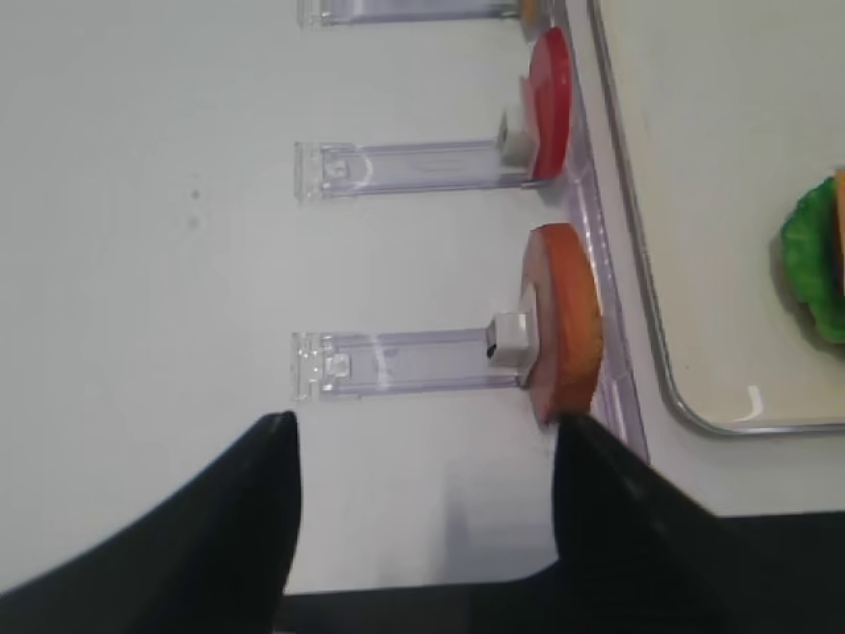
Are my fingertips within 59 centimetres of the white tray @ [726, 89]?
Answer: Yes
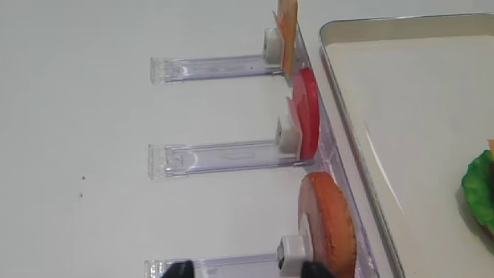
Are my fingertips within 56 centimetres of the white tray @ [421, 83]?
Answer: Yes
